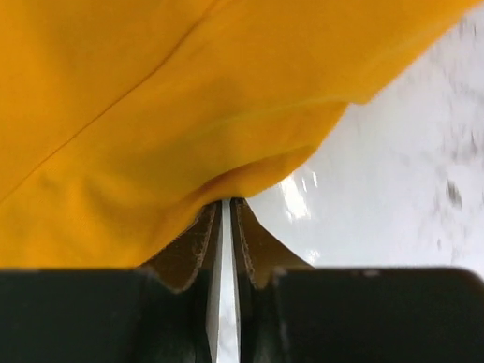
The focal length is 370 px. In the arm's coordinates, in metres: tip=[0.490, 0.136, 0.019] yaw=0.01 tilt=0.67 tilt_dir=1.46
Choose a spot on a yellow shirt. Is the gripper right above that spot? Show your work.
Yellow shirt: pixel (121, 66)
Where the gripper would land: (224, 197)
Offset right in the picture ≈ -0.039 m
Offset up in the picture ≈ 0.053 m
Picture right, in the arm's axes = (cos(yaw), sin(yaw)) = (cos(0.01), sin(0.01)) = (1.000, 0.010)
Picture up, in the arm's axes = (-sin(yaw), cos(yaw)) = (-0.010, 1.000)
Move = offset right * picture right + offset up * picture up = -0.039 * (1.000, 0.010) + 0.053 * (-0.010, 1.000) = (-0.040, 0.053) m
Goal = tip + move = (0.490, 0.136) + (-0.040, 0.053) = (0.450, 0.189) m
Distance to move = sqrt((-0.040)^2 + 0.053^2) = 0.066 m
Lined up (within 0.02 m)? 0.066 >= 0.02, so no
